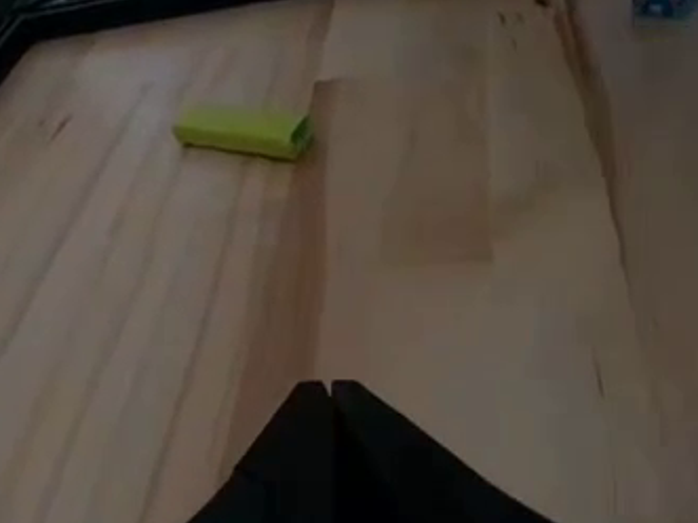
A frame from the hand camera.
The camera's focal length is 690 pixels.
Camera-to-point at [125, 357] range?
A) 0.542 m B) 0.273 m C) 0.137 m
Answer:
B) 0.273 m
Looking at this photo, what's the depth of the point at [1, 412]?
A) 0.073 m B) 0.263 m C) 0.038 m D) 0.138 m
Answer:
B) 0.263 m
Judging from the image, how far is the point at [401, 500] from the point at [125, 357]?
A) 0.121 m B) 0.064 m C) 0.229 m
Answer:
C) 0.229 m
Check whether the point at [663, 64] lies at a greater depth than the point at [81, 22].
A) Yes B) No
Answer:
B) No
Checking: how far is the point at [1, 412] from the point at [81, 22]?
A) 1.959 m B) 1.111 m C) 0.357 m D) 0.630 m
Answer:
C) 0.357 m
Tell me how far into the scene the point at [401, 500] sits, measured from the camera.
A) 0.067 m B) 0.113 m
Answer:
A) 0.067 m
